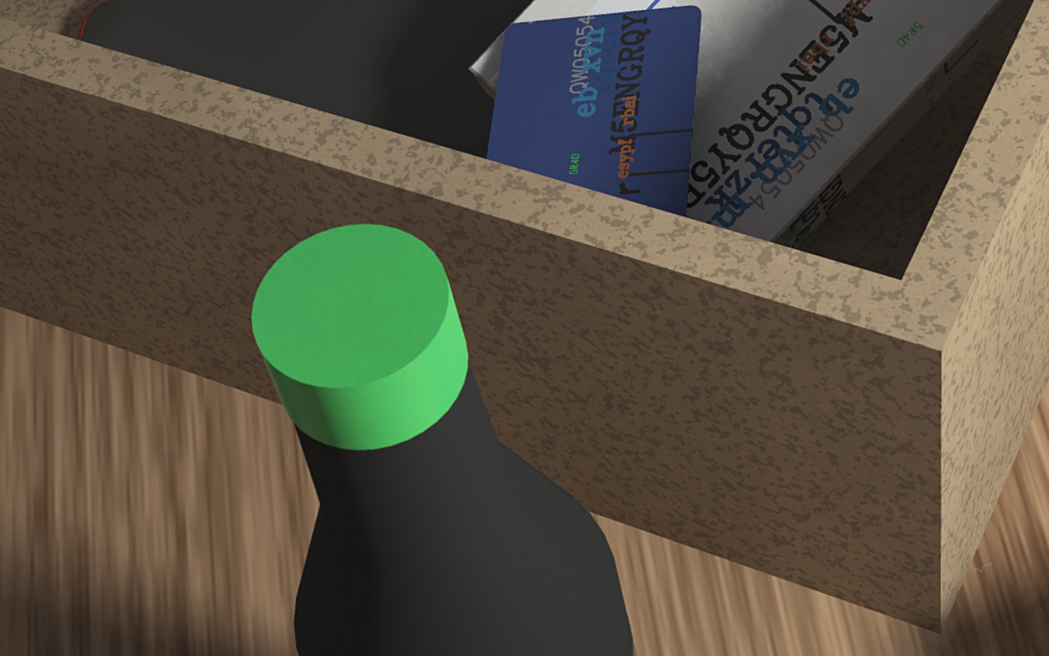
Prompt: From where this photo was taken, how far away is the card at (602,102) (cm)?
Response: About 59.7 cm.

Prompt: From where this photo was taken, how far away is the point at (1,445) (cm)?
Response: About 62.5 cm.

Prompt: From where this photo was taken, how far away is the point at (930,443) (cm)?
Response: About 48.4 cm.

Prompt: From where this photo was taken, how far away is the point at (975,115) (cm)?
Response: About 63.8 cm.

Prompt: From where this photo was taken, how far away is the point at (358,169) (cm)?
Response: About 50.4 cm.

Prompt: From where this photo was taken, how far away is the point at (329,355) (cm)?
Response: About 33.8 cm.

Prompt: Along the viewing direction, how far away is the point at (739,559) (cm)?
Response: About 56.9 cm.

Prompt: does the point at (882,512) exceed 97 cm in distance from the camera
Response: No.

